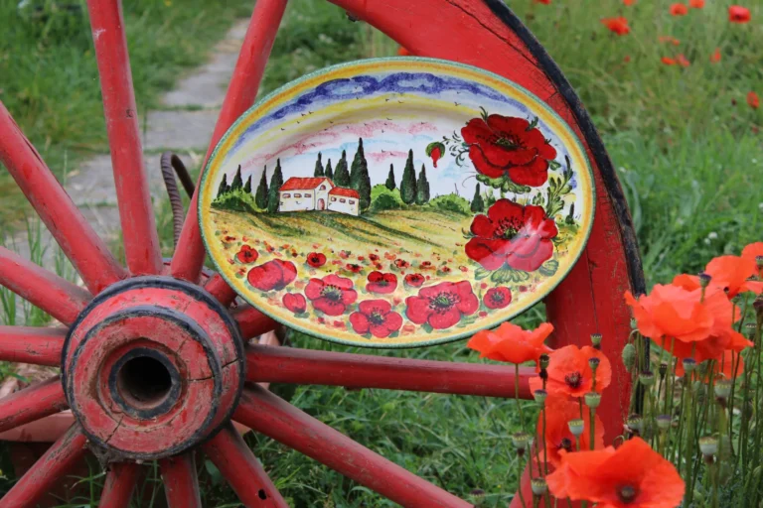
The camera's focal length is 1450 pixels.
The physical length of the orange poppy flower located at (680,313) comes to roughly 0.09 metres.
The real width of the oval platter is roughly 0.41 metres.
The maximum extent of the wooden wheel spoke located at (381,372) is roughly 0.29 metres.
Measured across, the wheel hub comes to 0.18 metres.
